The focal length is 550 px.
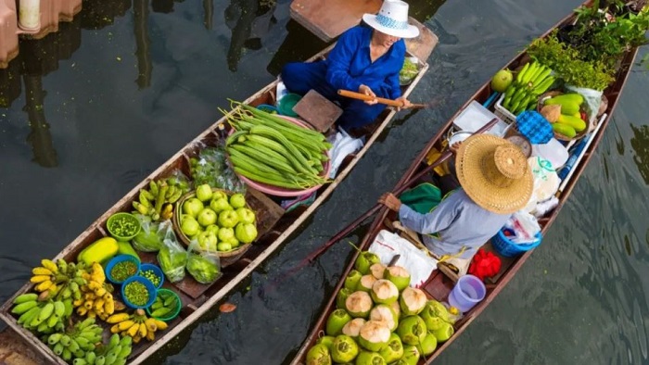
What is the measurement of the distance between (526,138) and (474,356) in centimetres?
272

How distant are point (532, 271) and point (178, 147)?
496 centimetres

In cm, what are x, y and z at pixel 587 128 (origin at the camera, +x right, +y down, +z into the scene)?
(345, -71, 728)

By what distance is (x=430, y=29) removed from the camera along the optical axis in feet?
31.0

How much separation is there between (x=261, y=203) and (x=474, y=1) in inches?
253

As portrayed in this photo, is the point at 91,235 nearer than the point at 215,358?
Yes

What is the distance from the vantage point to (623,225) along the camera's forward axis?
845 centimetres

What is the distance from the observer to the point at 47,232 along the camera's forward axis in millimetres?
5938

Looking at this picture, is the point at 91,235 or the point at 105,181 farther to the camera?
the point at 105,181

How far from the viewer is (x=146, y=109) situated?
712cm

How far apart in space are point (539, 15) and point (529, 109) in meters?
3.97

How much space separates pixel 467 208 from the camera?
511 cm

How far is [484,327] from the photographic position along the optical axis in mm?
6945

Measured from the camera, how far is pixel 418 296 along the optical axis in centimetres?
500

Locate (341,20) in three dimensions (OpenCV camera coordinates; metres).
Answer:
(0.25, -2.32, 7.96)

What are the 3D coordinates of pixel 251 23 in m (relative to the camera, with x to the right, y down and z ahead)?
(-1.09, -2.39, 8.32)

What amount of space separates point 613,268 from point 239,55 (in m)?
6.22

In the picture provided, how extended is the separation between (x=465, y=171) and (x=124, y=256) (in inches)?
126

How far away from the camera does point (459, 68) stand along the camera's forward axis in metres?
9.13

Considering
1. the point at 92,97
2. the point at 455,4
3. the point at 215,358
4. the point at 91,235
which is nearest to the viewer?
the point at 91,235

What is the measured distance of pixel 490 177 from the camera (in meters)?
5.10

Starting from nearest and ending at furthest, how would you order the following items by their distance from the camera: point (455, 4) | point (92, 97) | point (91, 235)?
point (91, 235)
point (92, 97)
point (455, 4)
